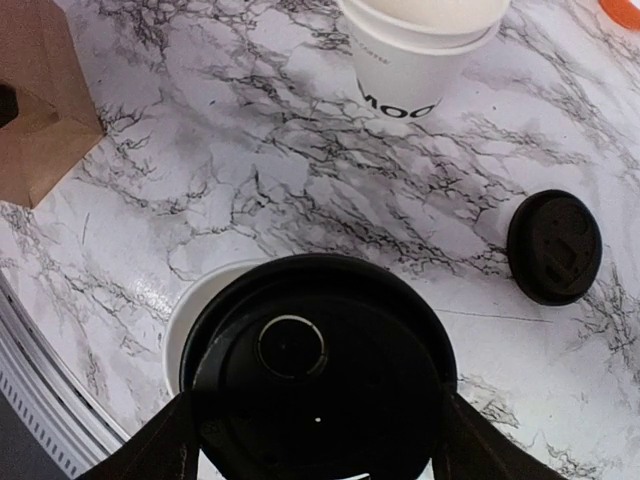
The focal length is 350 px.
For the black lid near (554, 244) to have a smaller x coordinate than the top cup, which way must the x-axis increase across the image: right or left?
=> left
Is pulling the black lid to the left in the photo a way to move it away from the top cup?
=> no
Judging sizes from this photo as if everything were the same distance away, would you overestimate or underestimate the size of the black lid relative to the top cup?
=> underestimate
